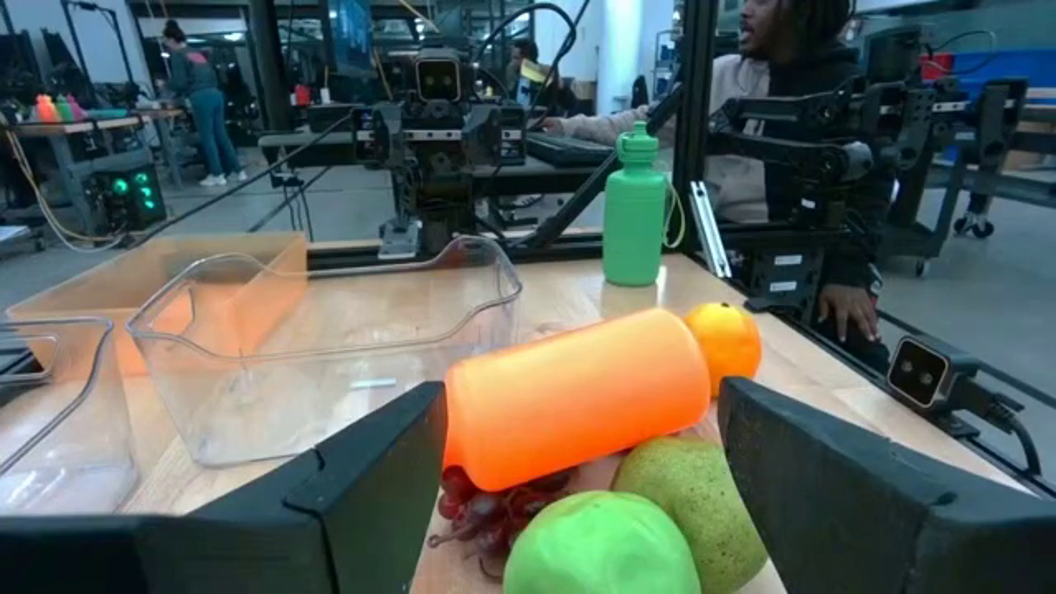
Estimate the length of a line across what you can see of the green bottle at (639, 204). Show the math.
True size ~ 6.8 cm
Opposite edges: (606, 201), (664, 207)
Size in the image = sqrt((664 - 606)**2 + (207 - 201)**2) = 58 px
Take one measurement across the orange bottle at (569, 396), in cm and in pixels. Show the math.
True size ~ 6.8 cm
Opposite edges: (553, 336), (587, 459)
Size in the image = sqrt((587 - 553)**2 + (459 - 336)**2) = 128 px
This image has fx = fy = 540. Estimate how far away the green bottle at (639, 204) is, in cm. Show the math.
Distance = focal length * true size / size in the image = 540 * 6.8 / 58 = 63.3 cm
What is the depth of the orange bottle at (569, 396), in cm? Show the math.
Distance = focal length * true size / size in the image = 540 * 6.8 / 128 = 28.7 cm
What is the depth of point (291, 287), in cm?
62.2
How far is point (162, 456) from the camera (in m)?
0.372
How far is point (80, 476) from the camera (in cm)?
35.6
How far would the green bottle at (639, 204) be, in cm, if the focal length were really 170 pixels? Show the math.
Distance = focal length * true size / size in the image = 170 * 6.8 / 58 = 19.9 cm
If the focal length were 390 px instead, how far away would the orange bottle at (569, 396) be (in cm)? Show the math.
Distance = focal length * true size / size in the image = 390 * 6.8 / 128 = 20.7 cm
